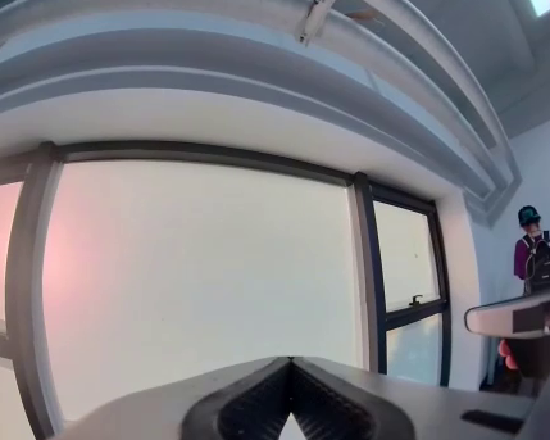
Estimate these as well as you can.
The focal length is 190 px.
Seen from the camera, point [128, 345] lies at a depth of 57.2 cm.
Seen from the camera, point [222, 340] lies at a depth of 69.6 cm.
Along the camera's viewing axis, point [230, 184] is 96.5 cm out.
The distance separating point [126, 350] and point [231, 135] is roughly 102.0 cm.
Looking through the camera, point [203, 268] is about 78.4 cm away.
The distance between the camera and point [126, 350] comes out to 56.0 cm.
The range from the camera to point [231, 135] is 87.4 cm.
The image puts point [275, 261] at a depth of 89.7 cm.
